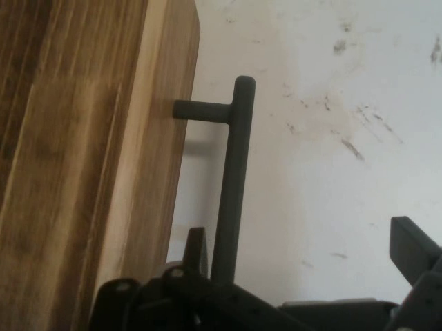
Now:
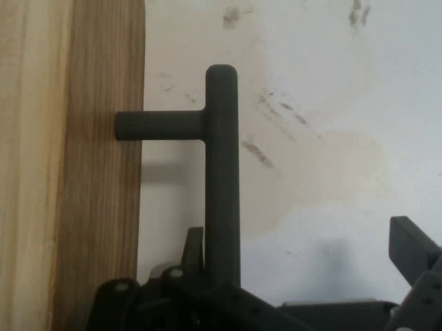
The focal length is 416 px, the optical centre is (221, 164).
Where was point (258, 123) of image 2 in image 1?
[355, 128]
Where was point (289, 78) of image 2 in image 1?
[381, 97]
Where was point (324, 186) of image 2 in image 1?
[402, 179]
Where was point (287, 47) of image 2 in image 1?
[381, 73]
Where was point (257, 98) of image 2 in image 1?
[355, 109]
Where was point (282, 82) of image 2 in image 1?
[375, 99]
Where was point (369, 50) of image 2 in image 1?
out of view
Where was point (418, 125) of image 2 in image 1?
out of view
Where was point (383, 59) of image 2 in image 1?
out of view
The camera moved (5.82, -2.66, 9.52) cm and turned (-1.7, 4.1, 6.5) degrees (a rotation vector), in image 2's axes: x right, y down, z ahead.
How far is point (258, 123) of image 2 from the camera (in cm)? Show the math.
Match in image 1: (355, 128)
Lens distortion: small
Corrected for the turn = (355, 128) rotated by (1.7, -4.1, -6.5) degrees = (318, 103)
Parallax in x = 318 - 258 = 60 px
Pixels from centre = 318 - 221 = 97 px
Depth = (focal length × move right - pixels from centre × move ahead) / parallax = (416 × 5.82 - 97 × 9.52) / 60 = (2421.12 - 923.44) / 60 = 1497.68 / 60 = 25.0 cm
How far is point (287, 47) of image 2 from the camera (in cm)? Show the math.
Match in image 1: (381, 73)
Lens distortion: small
Corrected for the turn = (381, 73) rotated by (1.7, -4.1, -6.5) degrees = (337, 47)
Parallax in x = 337 - 287 = 50 px
Pixels from centre = 337 - 221 = 116 px
Depth = (focal length × move right - pixels from centre × move ahead) / parallax = (416 × 5.82 - 116 × 9.52) / 50 = (2421.12 - 1104.32) / 50 = 1316.8 / 50 = 26.3 cm
